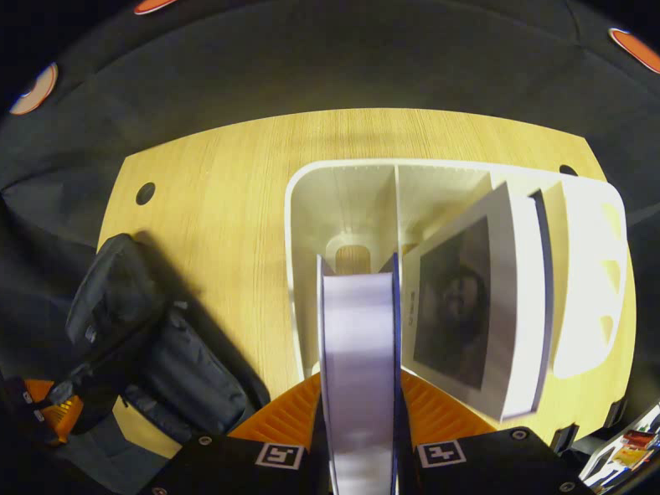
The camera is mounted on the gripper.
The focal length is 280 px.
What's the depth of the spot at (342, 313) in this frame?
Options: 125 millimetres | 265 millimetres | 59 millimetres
125 millimetres
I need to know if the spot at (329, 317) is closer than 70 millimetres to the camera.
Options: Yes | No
No
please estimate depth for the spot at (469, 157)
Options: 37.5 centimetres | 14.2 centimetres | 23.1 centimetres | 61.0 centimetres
37.5 centimetres
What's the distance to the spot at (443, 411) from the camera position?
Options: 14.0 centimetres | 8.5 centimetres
8.5 centimetres
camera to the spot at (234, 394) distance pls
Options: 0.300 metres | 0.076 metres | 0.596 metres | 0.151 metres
0.300 metres
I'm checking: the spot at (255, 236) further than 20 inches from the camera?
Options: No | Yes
No
